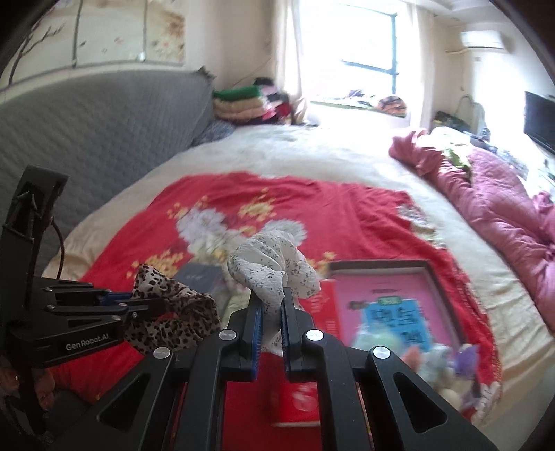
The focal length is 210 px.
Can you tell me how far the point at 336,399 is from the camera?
0.148 ft

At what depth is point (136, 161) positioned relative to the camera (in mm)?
806

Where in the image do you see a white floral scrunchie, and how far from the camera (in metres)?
[274, 267], 0.128 metres

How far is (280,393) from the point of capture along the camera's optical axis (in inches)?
6.30

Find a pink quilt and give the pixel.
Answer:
(496, 208)

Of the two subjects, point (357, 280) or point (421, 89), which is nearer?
point (357, 280)

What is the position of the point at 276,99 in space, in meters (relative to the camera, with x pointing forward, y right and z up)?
(2.107, 0.040, 1.600)

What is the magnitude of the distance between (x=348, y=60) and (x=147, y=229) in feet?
11.958

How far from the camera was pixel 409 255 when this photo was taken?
404mm

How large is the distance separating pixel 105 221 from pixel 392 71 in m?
4.063

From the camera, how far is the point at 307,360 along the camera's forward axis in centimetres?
7.0

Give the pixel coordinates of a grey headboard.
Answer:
[87, 156]

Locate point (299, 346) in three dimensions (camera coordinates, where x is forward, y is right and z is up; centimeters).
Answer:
(7.5, 1.0, -4.2)

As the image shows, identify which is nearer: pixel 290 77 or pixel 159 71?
pixel 159 71

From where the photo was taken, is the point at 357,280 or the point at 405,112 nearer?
the point at 357,280

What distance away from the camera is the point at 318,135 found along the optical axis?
53.85 inches

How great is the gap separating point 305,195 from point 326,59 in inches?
126.88

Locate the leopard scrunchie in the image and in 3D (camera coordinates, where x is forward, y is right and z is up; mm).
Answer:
[170,312], at (169, -93, -68)

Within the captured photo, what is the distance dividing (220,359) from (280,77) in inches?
110.50

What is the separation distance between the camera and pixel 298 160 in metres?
0.903

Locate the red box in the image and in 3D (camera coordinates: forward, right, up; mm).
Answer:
(325, 312), at (229, 59, -85)

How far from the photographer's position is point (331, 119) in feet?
8.026
